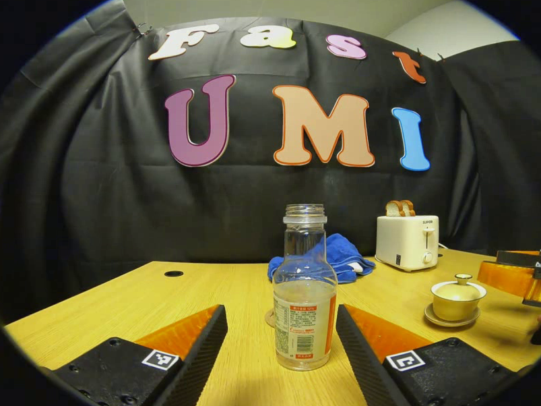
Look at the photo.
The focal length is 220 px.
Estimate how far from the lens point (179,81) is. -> 61.7 centimeters
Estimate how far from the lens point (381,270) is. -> 50.2 centimeters
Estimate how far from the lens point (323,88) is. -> 63.1 centimeters
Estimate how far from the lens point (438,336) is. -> 16.3 centimeters
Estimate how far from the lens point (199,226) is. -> 64.8 centimeters
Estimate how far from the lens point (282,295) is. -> 17.1 centimeters
